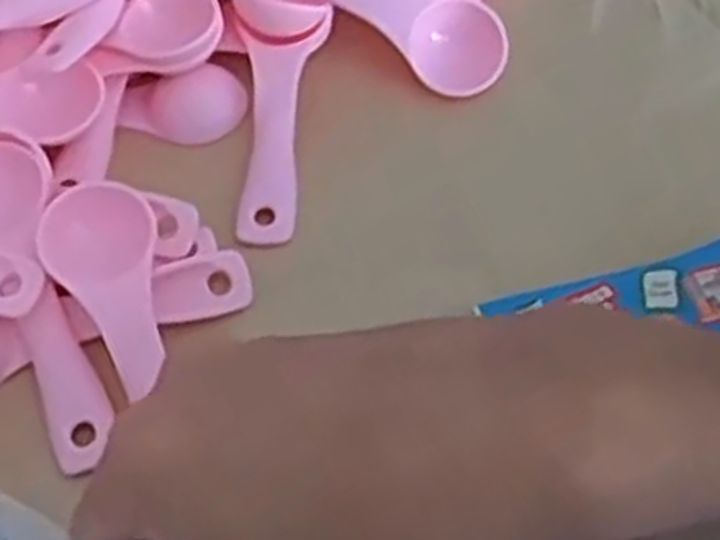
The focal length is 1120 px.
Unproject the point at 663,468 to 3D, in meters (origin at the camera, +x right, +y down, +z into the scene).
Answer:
(0.055, 0.036, 0.209)

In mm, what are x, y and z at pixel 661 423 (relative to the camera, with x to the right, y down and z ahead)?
(56, 28, 214)

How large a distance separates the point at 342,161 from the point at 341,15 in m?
0.061

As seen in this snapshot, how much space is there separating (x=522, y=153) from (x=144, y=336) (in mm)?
151

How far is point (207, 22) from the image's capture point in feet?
1.288

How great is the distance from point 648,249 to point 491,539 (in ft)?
0.634

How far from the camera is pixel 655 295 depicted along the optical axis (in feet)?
1.103

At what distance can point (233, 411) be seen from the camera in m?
0.232

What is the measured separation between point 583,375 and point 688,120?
212 millimetres

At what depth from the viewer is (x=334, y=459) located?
219 millimetres

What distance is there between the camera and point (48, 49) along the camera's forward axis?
37.9 centimetres

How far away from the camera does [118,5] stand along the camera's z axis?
38.8cm

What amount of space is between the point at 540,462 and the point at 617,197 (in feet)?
0.665

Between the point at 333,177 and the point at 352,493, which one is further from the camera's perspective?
the point at 333,177

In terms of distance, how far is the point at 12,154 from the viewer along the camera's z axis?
1.187 feet

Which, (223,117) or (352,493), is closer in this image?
(352,493)

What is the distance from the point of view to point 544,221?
393 mm

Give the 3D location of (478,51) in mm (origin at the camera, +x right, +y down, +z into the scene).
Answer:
(44, -81, 406)

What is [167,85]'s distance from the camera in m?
0.405

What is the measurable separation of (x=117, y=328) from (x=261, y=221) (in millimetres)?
65
